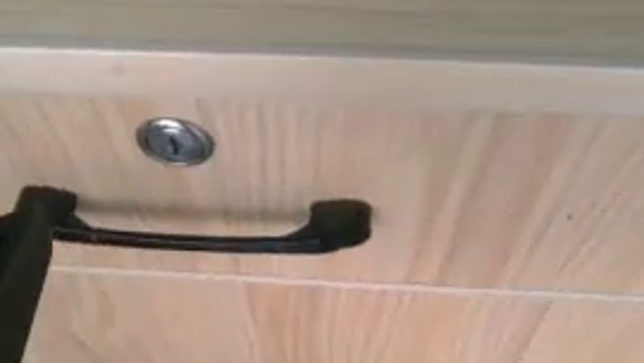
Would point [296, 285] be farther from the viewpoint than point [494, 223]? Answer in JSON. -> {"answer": true}
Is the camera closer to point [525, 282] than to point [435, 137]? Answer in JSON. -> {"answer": false}
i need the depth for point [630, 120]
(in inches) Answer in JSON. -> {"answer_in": 8.9}
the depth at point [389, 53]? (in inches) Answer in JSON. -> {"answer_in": 8.5}
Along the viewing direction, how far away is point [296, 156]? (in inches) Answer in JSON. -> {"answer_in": 9.7}
